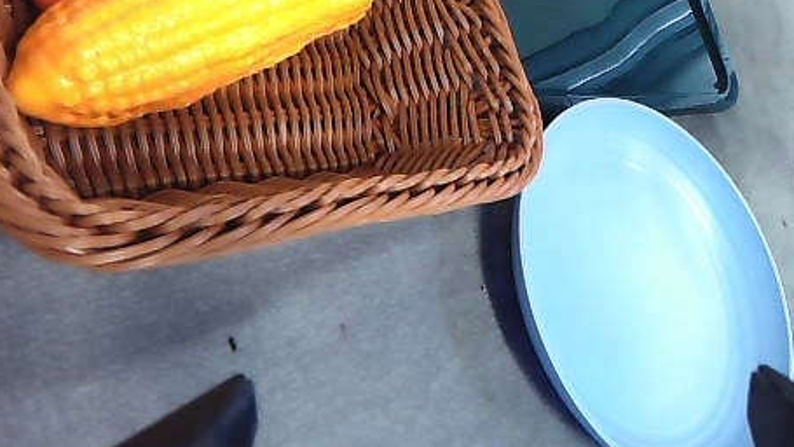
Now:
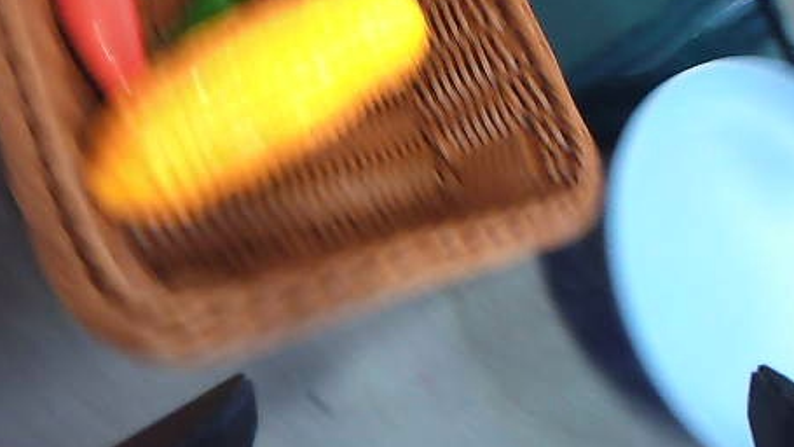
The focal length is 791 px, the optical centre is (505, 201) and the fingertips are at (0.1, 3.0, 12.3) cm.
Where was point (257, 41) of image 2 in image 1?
out of view
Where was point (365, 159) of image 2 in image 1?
[304, 107]
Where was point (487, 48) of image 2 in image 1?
[440, 5]
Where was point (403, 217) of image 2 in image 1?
[339, 167]
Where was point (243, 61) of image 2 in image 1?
out of view
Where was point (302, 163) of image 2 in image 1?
[238, 98]
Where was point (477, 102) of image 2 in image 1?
[425, 60]
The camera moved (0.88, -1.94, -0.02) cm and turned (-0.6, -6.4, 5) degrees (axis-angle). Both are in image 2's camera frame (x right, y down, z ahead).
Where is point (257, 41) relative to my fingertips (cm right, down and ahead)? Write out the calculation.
Same point in image 1: out of view, so can't triangulate
Estimated depth ≈ 26.8 cm
Right of the camera = (x - centre x) × depth / focal length = (257 - 505) × 26.8 / 791 = -8.4 cm
Down from the camera = (y - centre y) × depth / focal length = (41 - 201) × 26.8 / 791 = -5.4 cm
Offset = (right, down, depth) - fingertips = (-8.4, -5.4, 26.8) - (0.1, 3.0, 12.3) = (-8.5, -8.4, 14.5) cm
Between the fingers? no
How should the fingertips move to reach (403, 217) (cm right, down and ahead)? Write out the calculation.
Same point in image 1: (339, 167)
Lens distortion: small
Corrected for the turn = (339, 167) rotated by (0.6, 6.4, -5) degrees = (427, 170)
Shift in y = 170 - 217 = -47 px
Pixels from centre = 170 - 201 = -31 px
Depth = (focal length × move down - pixels from centre × move ahead) / shift = (791 × (-1.94) - (-31) × (-0.02)) / (-47) = (-1534.54 - 0.62) / (-47) = -1535.16 / (-47) = 32.7 cm
Right of the camera = (x - centre x) × depth / focal length = (403 - 505) × 32.7 / 791 = -4.2 cm
Down from the camera = (y - centre y) × depth / focal length = (217 - 201) × 32.7 / 791 = 0.7 cm
Offset = (right, down, depth) - fingertips = (-4.2, 0.7, 32.7) - (0.1, 3.0, 12.3) = (-4.3, -2.3, 20.4) cm
Between the fingers? no
